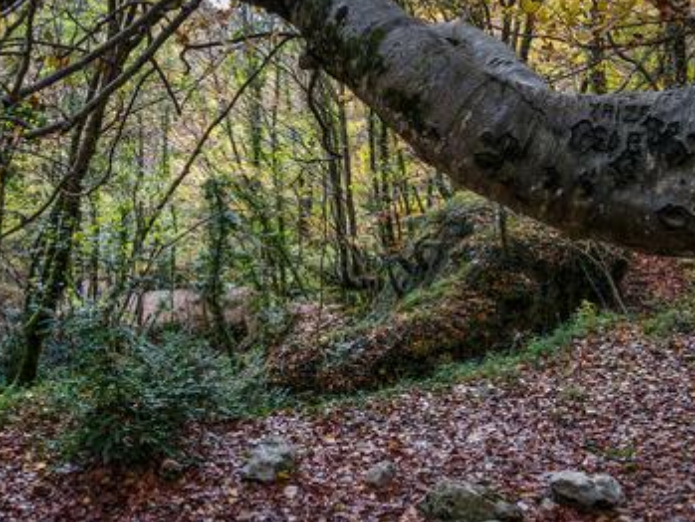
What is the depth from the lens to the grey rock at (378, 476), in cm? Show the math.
Opposite edges: (364, 474), (395, 474)
Physical size across the line of sight ≈ 22.2 cm
Size in the image = 395 - 364 = 31 px
Focal length ≈ 670 px
Distance = focal length * physical size / size in the image = 670 * 22.2 / 31 = 479.8 cm
